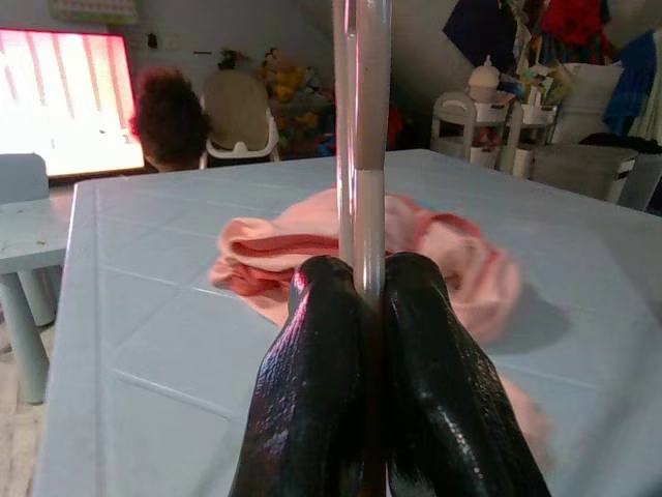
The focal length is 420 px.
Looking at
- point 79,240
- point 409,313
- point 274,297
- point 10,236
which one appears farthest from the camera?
point 10,236

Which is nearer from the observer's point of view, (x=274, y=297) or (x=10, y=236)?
(x=274, y=297)

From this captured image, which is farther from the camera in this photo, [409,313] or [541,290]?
[541,290]

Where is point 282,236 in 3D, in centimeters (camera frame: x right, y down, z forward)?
(-4.2, -0.8, 33.9)

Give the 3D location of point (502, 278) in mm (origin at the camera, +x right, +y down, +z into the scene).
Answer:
(119, 23, 299)

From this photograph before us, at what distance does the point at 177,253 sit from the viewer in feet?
1.428

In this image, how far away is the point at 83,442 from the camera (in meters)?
0.212

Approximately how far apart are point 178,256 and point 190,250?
0.059ft

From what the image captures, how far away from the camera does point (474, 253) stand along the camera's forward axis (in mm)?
309

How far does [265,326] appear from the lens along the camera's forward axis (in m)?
0.308

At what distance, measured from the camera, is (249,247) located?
35.3 centimetres

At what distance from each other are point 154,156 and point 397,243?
0.864 m

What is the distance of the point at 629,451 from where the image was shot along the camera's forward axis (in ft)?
0.710

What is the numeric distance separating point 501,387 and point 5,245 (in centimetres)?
137.5

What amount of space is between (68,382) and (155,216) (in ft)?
1.071

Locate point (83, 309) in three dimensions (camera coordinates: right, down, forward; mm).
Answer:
(-200, 50, 333)

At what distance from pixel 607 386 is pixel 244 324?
244mm

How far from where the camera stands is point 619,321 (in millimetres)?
332

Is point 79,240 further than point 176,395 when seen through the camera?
Yes

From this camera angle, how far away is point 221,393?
0.805 ft

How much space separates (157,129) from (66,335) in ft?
2.587

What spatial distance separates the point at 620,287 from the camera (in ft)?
1.279

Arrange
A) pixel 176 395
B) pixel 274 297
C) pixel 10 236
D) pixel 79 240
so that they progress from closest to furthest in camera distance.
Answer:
pixel 176 395
pixel 274 297
pixel 79 240
pixel 10 236
